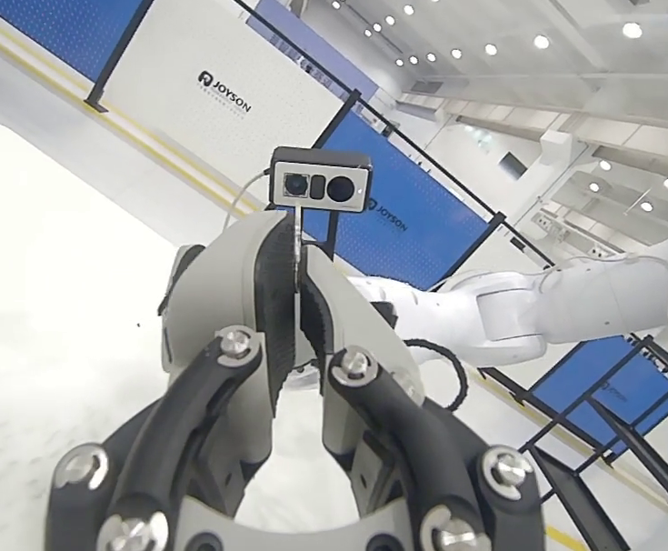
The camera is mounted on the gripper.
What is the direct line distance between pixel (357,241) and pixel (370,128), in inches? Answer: 34.9 inches
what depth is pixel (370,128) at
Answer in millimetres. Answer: 3149 millimetres
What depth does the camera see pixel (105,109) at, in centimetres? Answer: 288.1 centimetres
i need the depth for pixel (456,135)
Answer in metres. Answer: 6.232 metres
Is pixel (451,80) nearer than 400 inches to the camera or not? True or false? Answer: True
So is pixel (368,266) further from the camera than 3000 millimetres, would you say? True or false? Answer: True
